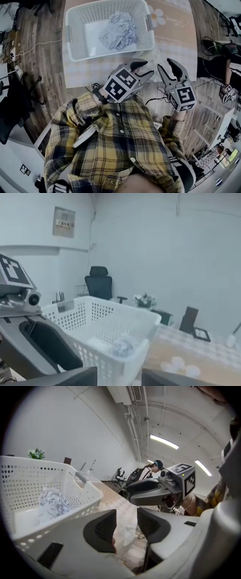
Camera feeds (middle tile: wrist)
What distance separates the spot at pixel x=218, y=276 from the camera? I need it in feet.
4.0 feet
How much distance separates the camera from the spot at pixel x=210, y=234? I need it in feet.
4.0 feet
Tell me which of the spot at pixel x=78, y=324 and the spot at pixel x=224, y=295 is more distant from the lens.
the spot at pixel x=224, y=295
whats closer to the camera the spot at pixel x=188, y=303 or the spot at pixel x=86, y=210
the spot at pixel x=188, y=303
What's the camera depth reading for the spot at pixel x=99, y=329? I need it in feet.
1.6 feet
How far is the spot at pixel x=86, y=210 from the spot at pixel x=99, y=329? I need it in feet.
8.4 feet
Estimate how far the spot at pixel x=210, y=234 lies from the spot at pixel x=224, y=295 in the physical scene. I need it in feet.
2.8 feet
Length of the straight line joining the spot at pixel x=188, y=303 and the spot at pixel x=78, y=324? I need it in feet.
5.1 feet
